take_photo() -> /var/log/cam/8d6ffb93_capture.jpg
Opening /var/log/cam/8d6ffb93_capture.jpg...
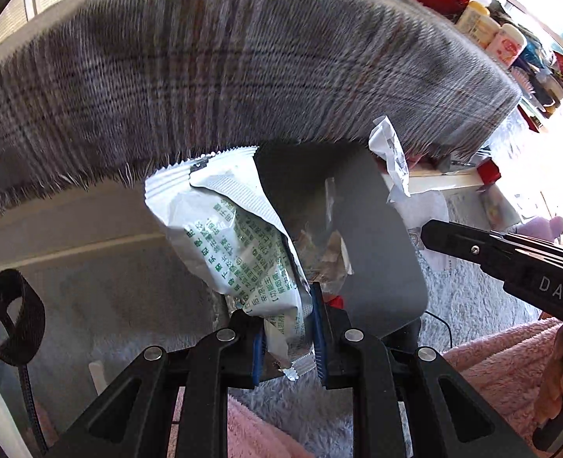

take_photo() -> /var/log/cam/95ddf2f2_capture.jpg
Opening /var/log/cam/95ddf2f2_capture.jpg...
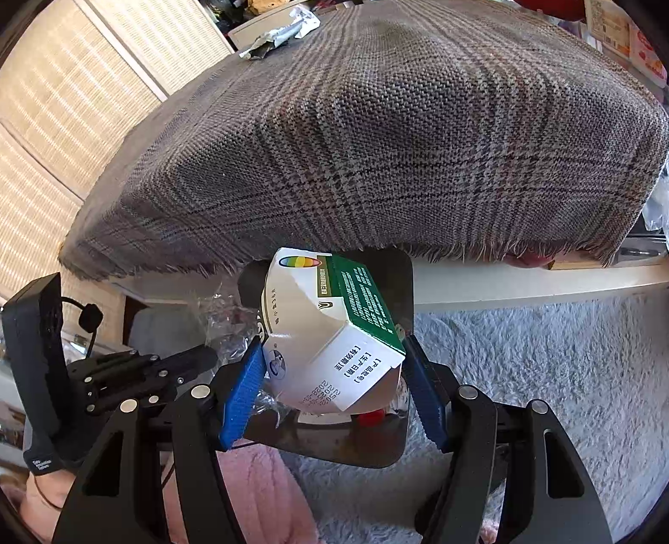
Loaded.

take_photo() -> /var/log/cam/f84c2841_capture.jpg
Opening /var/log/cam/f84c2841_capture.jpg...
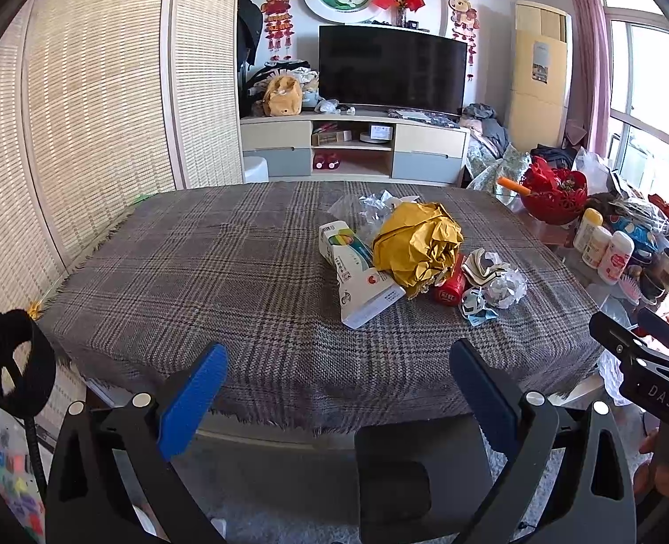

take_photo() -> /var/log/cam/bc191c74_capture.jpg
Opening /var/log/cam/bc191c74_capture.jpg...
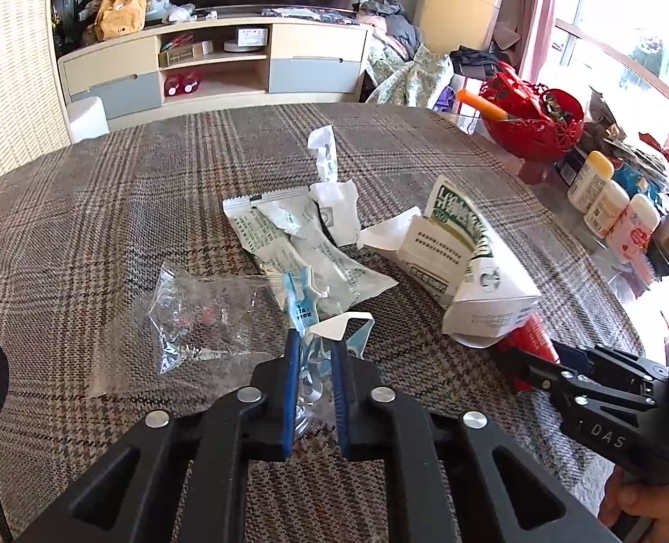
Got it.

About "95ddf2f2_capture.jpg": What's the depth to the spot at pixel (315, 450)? That's 18.0 centimetres.
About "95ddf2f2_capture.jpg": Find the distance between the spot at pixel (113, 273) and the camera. Looks like 36.4 centimetres.
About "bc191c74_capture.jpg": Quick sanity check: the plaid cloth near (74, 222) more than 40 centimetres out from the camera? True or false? False
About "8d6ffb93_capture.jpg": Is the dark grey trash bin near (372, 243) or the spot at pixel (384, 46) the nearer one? The spot at pixel (384, 46) is the nearer one.
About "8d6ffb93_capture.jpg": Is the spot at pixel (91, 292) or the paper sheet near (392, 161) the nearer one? Should be the paper sheet near (392, 161).
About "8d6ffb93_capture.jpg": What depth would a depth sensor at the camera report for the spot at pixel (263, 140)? About 19.5 centimetres from the camera.
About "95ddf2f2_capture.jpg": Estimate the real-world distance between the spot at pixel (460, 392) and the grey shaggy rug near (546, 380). I'd say 40.1 centimetres.
